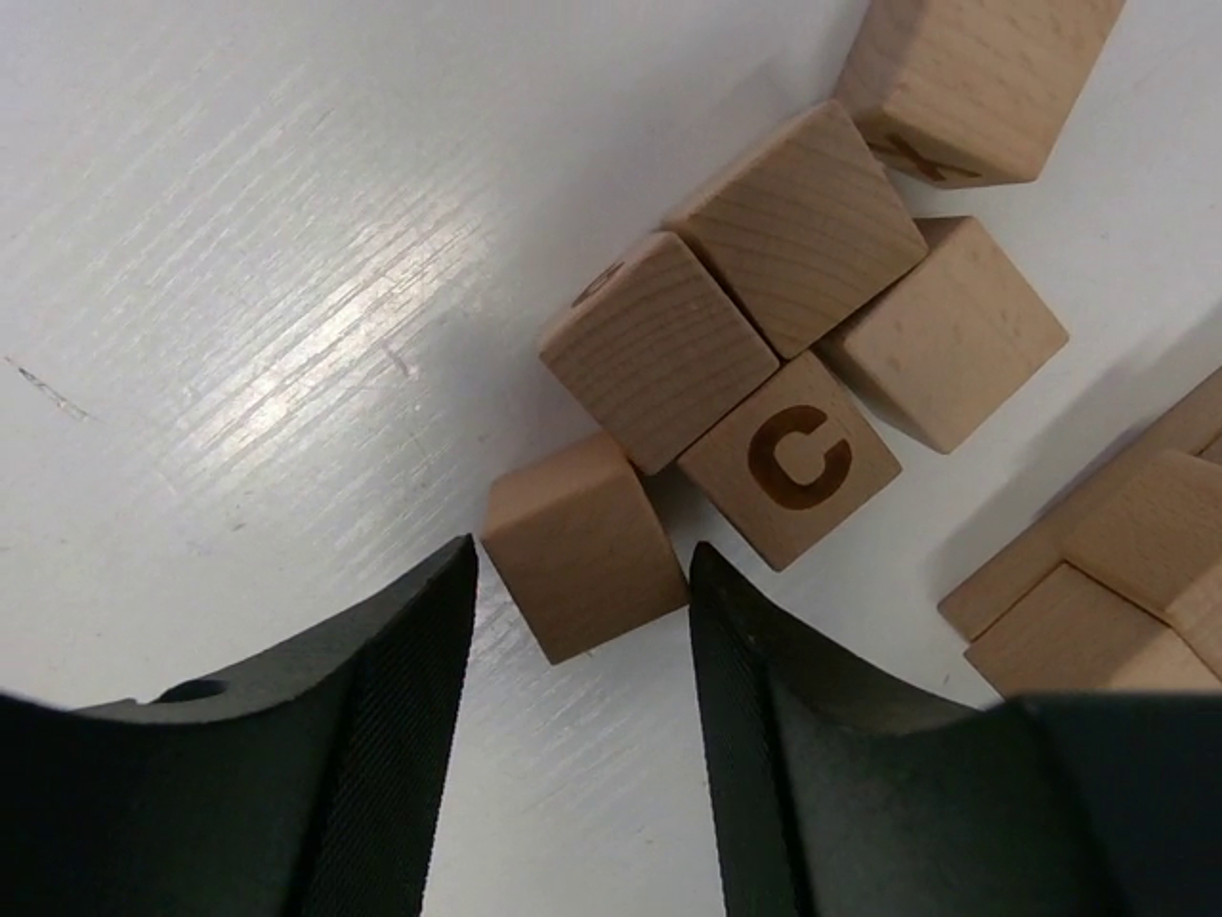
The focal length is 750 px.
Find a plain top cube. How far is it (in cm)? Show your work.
Location: (655, 348)
Opposite edges: (588, 410), (724, 293)
Size in pixels = √((724 − 588)² + (410 − 293)²) = 179 px
Real size ≈ 3.0 cm
Distance from the camera = focal length × real size ÷ size in pixels = 750 × 3.0 ÷ 179 = 12.6 cm
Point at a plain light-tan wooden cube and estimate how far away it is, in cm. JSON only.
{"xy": [961, 333], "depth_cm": 12.7}
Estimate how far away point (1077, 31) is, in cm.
11.4
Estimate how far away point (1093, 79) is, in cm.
14.4
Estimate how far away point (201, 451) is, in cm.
15.2
